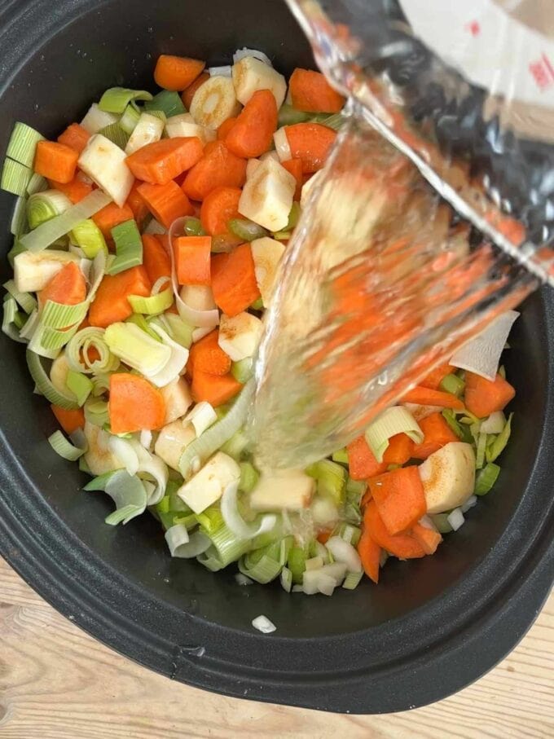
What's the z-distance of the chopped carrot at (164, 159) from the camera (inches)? About 20.4 inches
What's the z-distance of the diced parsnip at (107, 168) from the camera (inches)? About 20.5 inches
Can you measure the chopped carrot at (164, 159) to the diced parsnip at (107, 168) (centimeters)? About 2.4 centimeters
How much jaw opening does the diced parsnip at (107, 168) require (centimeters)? About 1.7 centimeters
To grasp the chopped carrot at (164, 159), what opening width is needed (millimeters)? About 16 millimeters
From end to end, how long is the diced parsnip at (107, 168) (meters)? About 0.029 meters
